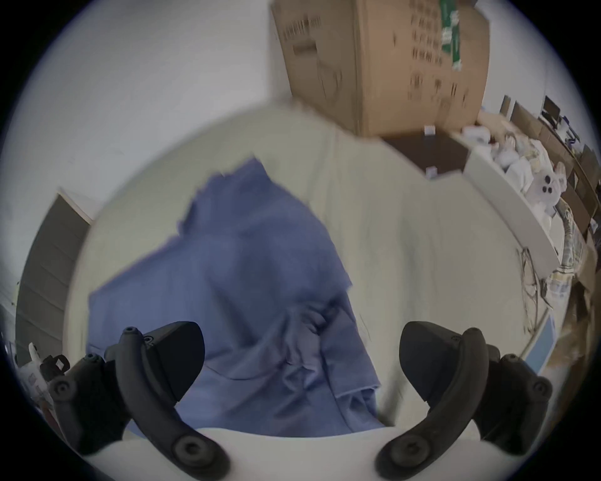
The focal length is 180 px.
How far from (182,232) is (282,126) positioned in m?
0.38

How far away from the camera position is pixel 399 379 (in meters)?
0.12

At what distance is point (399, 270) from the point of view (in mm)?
188

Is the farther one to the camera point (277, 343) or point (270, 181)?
point (270, 181)

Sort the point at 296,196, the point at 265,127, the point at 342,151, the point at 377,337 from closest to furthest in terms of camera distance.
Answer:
1. the point at 377,337
2. the point at 296,196
3. the point at 342,151
4. the point at 265,127

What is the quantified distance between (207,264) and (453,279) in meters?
0.33

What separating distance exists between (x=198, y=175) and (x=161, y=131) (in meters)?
0.58

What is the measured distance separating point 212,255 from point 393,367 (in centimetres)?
26.2

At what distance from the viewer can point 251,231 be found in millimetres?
238

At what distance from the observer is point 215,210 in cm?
27.5

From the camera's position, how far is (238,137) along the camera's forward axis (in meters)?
0.45

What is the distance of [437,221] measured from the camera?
211 mm

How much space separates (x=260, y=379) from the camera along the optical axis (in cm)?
13.5

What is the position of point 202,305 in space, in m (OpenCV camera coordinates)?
(-0.127, 0.084, 0.198)

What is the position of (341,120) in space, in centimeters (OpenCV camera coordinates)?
(10.3, -30.4, 37.4)

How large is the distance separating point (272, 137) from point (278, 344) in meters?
0.45

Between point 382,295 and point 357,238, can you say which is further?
point 357,238

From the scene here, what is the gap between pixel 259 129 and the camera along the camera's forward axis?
0.46 meters

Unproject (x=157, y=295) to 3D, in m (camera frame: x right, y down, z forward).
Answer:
(-0.219, 0.084, 0.207)

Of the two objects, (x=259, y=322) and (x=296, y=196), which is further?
(x=296, y=196)

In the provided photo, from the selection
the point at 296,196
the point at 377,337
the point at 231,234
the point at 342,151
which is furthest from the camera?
the point at 342,151

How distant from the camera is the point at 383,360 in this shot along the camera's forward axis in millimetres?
141

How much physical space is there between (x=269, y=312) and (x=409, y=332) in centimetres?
14.8
